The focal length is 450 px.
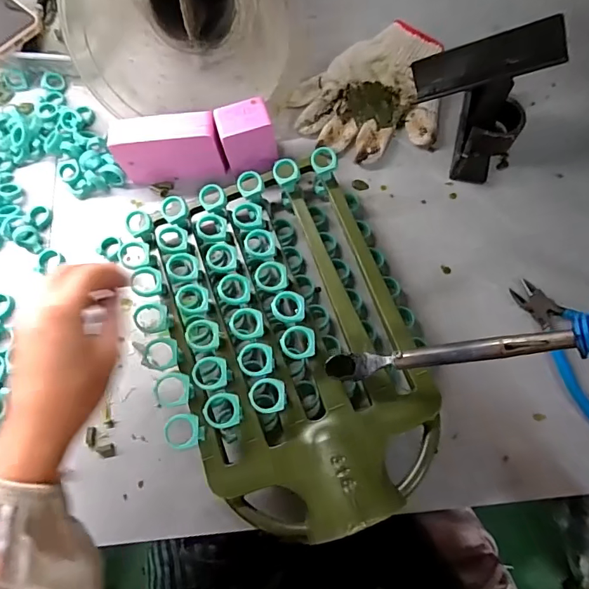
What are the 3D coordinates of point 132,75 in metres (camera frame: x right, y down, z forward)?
(-0.171, -0.233, 0.472)

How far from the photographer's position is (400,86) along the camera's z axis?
52.0 centimetres

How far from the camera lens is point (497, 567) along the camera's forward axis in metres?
0.479

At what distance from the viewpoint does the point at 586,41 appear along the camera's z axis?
551 millimetres

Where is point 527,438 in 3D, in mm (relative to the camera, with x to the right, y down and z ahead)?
(207, 128, 396)

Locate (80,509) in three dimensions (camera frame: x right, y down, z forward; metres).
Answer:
(-0.186, 0.188, 0.388)

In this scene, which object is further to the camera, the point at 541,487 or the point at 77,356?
the point at 541,487

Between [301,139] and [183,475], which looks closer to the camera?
[183,475]

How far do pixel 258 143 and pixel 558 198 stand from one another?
32.7 cm

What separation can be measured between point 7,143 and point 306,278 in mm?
384

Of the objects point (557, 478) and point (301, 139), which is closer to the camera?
point (557, 478)

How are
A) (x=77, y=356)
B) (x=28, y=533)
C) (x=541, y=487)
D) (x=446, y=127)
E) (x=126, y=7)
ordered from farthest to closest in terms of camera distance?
(x=446, y=127) > (x=126, y=7) > (x=541, y=487) > (x=77, y=356) > (x=28, y=533)

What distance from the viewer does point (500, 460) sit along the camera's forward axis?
1.276 feet

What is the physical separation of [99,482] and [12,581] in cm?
16.0

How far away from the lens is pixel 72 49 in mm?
413

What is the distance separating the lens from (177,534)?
1.277 feet

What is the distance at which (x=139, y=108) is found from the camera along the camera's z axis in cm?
47.2

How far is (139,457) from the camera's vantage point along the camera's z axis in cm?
40.8

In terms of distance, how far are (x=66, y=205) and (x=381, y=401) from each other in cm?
40.6

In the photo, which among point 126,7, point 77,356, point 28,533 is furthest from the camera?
point 126,7

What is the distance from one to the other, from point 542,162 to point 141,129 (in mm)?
432

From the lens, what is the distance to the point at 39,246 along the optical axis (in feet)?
1.608

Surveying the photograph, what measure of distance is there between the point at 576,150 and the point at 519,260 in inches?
6.22
